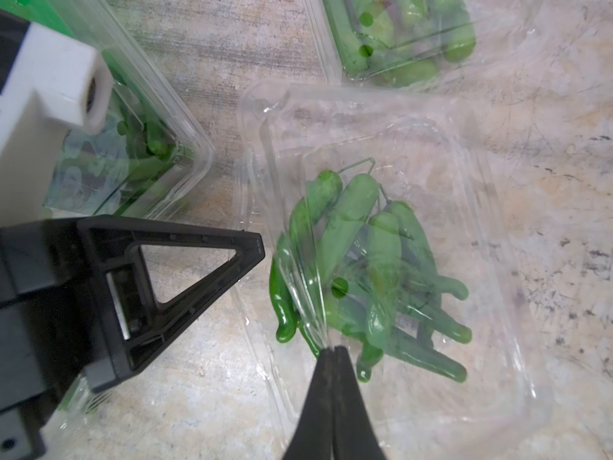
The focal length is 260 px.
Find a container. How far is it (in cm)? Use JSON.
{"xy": [400, 43], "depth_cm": 18.0}
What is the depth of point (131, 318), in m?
0.103
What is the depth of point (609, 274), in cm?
19.4
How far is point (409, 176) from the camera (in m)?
0.211
